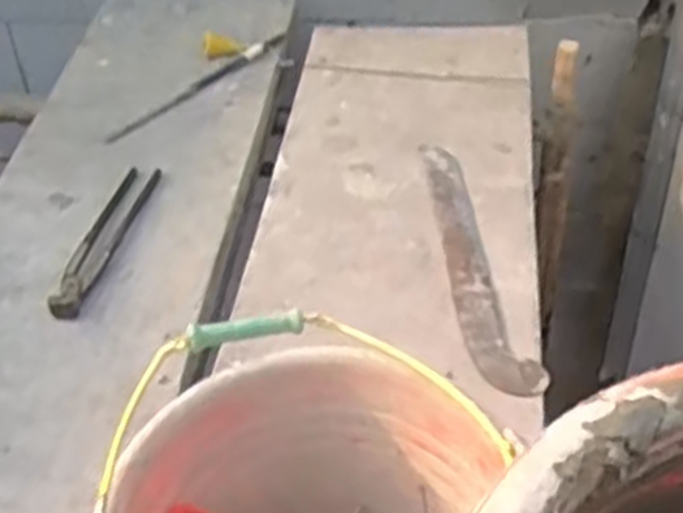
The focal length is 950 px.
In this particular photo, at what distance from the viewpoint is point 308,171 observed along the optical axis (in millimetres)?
1145

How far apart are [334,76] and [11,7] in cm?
75.7

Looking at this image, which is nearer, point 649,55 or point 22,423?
point 22,423

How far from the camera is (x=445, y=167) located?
3.717 feet

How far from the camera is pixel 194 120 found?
1242mm

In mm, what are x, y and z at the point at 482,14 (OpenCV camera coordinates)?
(242, -416, 1648)

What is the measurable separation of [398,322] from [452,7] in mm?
869

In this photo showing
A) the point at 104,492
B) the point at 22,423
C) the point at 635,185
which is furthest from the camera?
the point at 635,185

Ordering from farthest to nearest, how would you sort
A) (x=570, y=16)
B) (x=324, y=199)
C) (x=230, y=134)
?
(x=570, y=16)
(x=230, y=134)
(x=324, y=199)

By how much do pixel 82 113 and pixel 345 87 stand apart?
0.350 metres

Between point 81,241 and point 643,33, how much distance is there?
1.062m

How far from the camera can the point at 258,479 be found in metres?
0.662

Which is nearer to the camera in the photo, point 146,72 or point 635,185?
point 146,72

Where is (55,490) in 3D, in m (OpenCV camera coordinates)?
(-0.247, 0.202, 0.816)

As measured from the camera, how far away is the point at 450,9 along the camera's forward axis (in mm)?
1657

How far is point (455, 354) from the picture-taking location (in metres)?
0.914

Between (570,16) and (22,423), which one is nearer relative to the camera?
(22,423)

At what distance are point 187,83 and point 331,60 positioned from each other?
0.203 metres

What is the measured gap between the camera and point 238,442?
25.73 inches

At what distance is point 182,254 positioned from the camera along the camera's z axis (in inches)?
40.86

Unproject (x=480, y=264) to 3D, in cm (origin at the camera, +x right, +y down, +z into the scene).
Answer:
(14.4, 0.9, 99.5)

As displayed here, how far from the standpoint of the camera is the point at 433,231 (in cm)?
104.6

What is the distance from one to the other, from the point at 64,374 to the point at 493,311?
426mm
